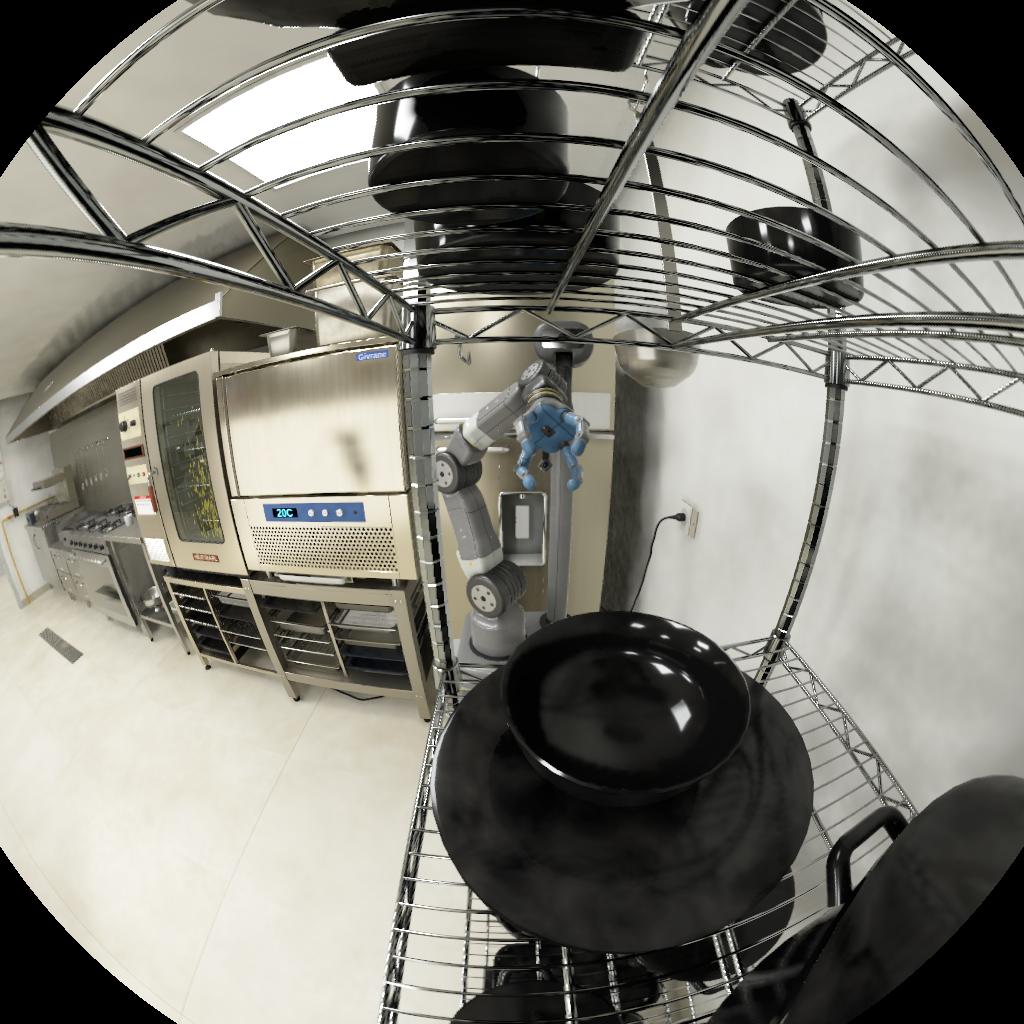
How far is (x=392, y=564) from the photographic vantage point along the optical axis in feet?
4.071

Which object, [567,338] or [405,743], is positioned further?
[405,743]

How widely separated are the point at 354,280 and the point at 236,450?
757mm

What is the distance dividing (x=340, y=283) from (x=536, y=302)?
620 mm

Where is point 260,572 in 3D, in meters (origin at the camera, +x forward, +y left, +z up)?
(1.383, 1.136, -0.273)

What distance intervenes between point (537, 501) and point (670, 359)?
3.099 feet

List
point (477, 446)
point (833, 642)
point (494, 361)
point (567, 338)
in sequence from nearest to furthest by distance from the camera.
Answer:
point (567, 338) → point (833, 642) → point (477, 446) → point (494, 361)

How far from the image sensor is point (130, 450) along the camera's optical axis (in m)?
1.095

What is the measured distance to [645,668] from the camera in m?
0.303

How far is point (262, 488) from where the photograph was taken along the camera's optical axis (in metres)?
1.153

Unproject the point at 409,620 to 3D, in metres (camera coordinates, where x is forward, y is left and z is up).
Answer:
(1.342, 0.395, -0.418)

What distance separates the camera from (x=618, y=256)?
0.546ft

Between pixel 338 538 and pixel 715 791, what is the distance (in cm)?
128.6

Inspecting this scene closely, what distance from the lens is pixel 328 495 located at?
3.850 feet

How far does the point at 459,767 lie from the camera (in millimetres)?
224

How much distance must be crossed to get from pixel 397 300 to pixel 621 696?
369 millimetres

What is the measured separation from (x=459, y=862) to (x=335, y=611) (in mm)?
1549

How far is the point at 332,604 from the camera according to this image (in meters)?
1.696

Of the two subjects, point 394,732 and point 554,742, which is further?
point 394,732

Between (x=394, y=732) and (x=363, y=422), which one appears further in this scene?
(x=394, y=732)

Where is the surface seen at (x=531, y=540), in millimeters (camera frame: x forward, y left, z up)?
(1300, -69, -101)

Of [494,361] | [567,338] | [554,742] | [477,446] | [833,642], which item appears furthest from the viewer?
[494,361]

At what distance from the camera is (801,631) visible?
0.484 metres
